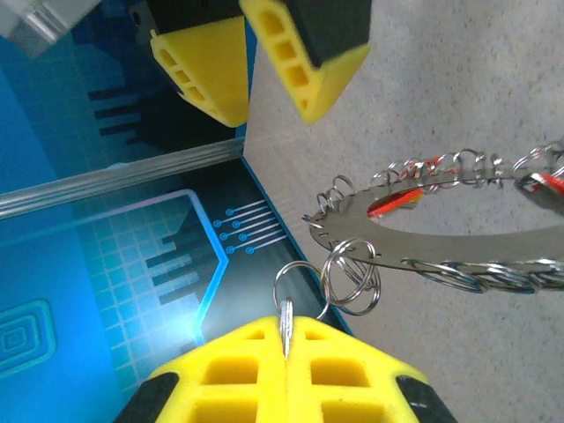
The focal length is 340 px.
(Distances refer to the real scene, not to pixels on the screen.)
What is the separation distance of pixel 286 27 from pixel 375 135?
33.3 centimetres

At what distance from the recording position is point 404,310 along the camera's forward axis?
48.7cm

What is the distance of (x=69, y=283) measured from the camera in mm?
649

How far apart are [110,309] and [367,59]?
60.4 cm

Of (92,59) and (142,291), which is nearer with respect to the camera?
(92,59)

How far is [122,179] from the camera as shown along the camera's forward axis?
2.571ft

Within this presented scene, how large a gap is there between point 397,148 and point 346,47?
11.60 inches

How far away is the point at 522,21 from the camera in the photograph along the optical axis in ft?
0.851

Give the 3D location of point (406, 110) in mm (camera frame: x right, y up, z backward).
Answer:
(138, 111, -379)

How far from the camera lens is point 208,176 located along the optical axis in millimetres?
858

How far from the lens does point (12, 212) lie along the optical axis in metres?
0.699

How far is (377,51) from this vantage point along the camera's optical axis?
1.280 ft

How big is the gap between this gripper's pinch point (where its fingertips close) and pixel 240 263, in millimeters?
656

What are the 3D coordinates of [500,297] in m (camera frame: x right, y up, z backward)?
(0.223, -0.088, -0.346)

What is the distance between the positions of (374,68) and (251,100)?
36.6cm

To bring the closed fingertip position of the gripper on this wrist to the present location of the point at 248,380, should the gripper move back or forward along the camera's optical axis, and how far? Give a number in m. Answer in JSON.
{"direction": "back", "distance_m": 0.021}

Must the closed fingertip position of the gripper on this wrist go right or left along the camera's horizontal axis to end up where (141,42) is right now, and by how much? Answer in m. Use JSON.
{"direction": "left", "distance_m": 0.075}

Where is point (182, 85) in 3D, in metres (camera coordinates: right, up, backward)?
(-0.055, 0.069, -0.189)

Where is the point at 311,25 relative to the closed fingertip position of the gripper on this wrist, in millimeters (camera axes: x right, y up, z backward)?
(9, 98, -25)

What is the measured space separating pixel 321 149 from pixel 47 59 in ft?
1.517

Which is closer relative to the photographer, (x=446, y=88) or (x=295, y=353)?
(x=295, y=353)

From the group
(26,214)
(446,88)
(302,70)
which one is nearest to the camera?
(302,70)

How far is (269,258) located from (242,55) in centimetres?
59.0

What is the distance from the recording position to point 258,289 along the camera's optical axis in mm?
711

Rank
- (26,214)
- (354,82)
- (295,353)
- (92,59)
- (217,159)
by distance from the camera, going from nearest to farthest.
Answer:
(295,353) < (354,82) < (92,59) < (26,214) < (217,159)

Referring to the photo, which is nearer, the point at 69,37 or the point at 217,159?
the point at 69,37

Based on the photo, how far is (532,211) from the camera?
294 mm
